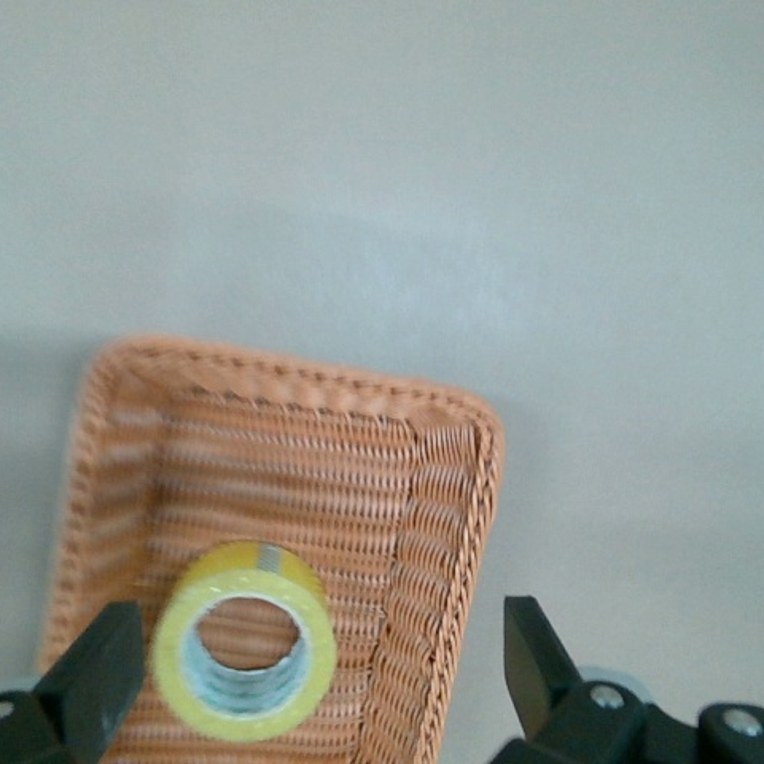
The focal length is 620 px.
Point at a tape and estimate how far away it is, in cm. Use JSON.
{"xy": [229, 704], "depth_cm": 38.5}
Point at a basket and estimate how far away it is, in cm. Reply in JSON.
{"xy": [206, 446], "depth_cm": 40.6}
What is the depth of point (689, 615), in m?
0.461
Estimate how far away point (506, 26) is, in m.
0.401
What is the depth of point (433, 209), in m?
0.408
